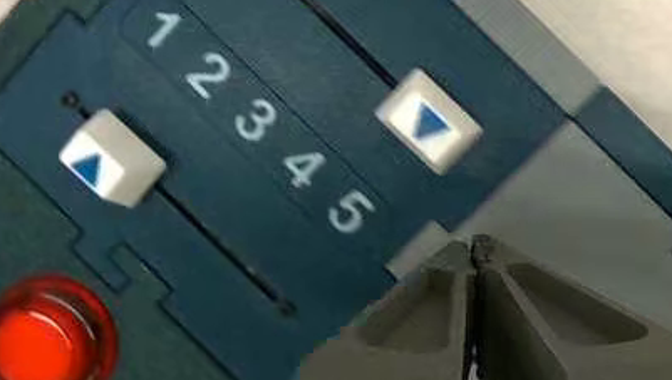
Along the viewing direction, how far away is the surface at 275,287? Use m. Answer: 0.172
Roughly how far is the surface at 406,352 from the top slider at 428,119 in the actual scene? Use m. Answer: 0.067
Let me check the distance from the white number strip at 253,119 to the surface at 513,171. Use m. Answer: 0.060
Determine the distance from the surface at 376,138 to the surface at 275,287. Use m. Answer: 0.043
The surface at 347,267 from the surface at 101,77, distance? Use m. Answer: 0.072
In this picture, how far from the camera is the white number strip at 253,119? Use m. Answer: 0.166
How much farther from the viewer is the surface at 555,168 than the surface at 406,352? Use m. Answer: 0.067
